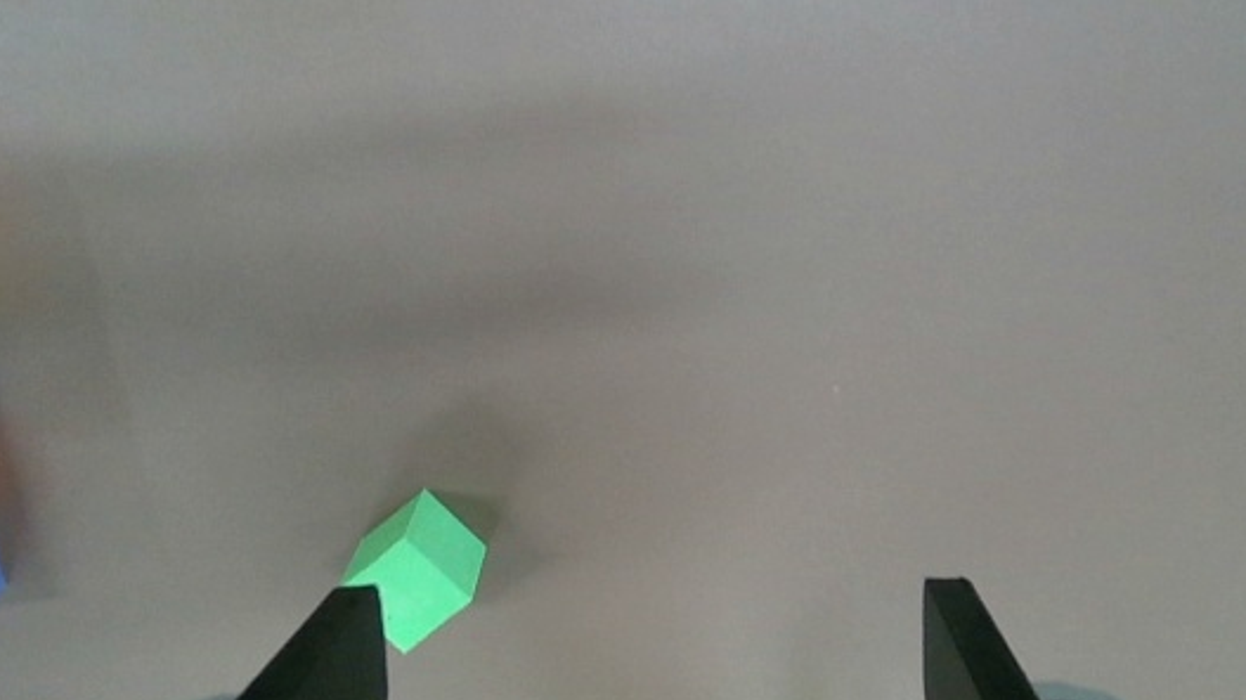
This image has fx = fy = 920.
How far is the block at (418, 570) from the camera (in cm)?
61.6
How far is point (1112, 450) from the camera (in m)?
0.64
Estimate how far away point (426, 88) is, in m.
0.54
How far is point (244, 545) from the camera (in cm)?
62.0
